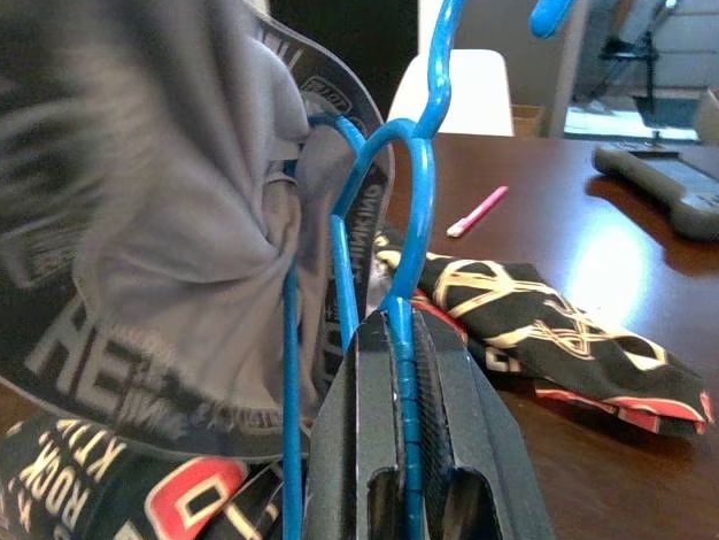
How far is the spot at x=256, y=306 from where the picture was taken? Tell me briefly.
Estimated at 0.173 meters.

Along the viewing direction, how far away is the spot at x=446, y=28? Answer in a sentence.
The depth is 0.105 meters.

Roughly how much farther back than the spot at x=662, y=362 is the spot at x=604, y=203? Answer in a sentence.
The spot at x=604, y=203 is farther by 0.253 meters.

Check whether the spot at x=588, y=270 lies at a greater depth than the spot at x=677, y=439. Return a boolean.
true

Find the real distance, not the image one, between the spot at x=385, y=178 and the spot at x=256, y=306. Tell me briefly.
Close to 0.067 meters.

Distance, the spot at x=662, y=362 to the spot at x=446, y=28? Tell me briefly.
Around 0.250 meters, point to point.

